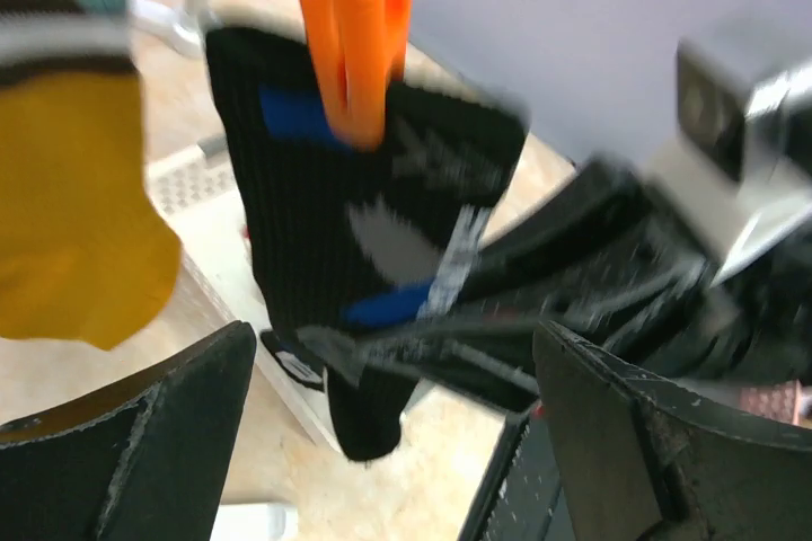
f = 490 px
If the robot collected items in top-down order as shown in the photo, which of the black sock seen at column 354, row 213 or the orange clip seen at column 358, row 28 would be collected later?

the black sock

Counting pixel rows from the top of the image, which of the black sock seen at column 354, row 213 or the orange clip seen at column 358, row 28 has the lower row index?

the orange clip

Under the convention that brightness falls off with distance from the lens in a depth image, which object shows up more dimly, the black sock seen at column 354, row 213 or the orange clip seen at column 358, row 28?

the black sock

